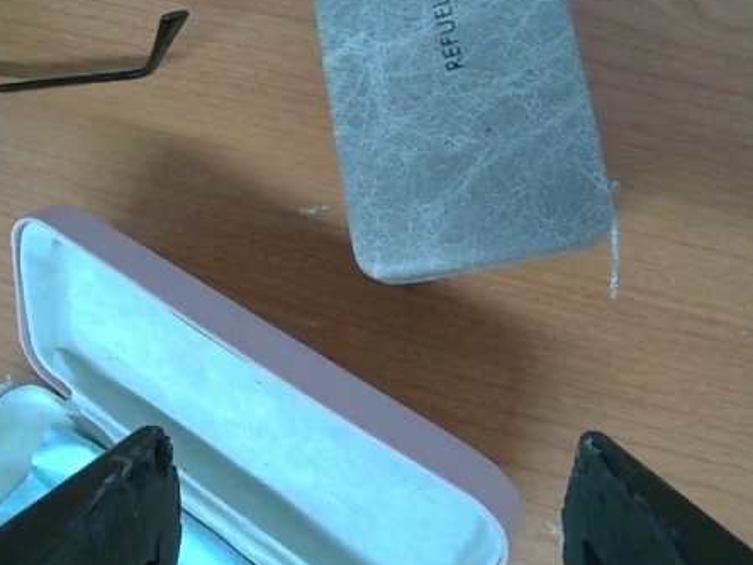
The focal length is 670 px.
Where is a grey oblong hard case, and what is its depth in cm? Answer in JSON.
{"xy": [448, 48], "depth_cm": 16.9}
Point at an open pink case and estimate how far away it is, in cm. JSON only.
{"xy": [246, 404], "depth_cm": 19.5}
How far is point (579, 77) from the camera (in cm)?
16.0
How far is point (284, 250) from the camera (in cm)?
21.6
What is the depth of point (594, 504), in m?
0.084
